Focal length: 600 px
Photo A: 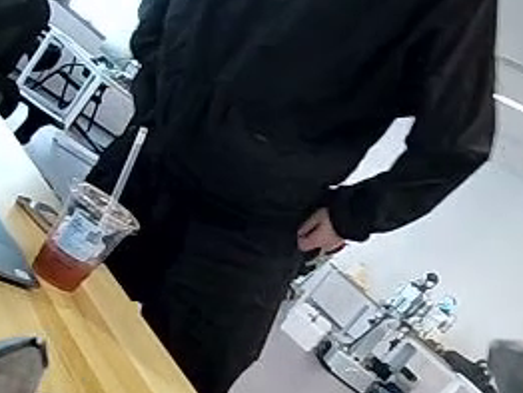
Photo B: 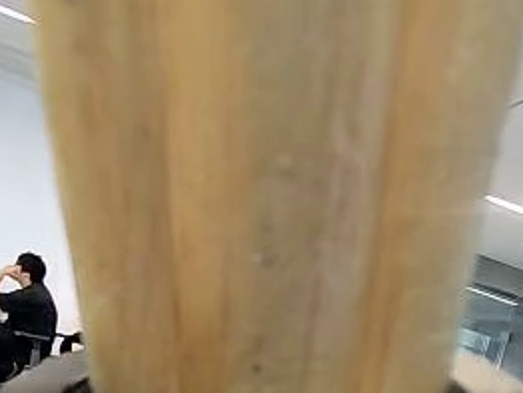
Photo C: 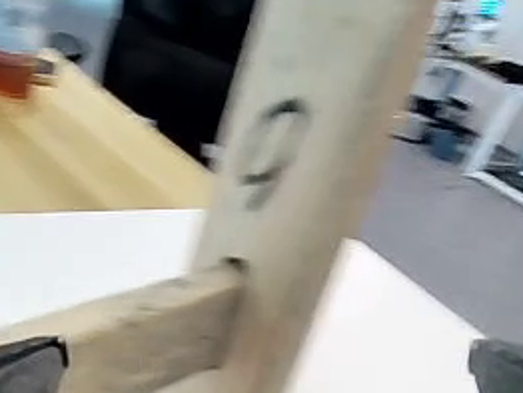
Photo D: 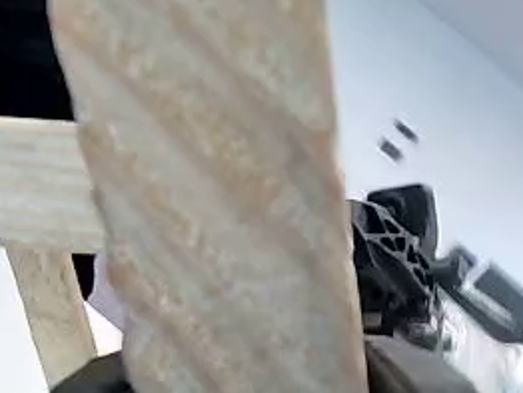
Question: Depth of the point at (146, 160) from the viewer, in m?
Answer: 0.076 metres

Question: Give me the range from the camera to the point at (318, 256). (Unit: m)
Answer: 0.073 metres

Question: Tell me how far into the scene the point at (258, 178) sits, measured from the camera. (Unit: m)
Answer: 0.075 metres

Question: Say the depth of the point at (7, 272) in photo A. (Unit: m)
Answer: 0.652 metres

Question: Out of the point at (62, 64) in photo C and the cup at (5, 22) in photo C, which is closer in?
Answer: the cup at (5, 22) in photo C

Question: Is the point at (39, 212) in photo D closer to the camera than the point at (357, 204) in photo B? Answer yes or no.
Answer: no

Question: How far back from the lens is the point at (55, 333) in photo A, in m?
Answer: 0.616 metres

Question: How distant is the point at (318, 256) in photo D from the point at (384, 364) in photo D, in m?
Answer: 0.016 metres

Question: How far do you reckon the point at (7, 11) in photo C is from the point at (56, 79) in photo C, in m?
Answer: 0.126 metres

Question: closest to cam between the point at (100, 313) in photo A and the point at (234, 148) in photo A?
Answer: the point at (100, 313) in photo A

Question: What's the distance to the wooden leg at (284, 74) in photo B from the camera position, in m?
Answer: 0.059 metres

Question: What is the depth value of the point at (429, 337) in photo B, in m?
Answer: 0.066 metres

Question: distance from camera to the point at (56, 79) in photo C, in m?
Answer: 0.747 metres

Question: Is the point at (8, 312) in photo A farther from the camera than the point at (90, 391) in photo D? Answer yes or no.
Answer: yes

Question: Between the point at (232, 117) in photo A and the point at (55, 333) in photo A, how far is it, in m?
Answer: 0.444 metres

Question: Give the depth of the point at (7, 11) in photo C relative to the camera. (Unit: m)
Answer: 0.628 metres

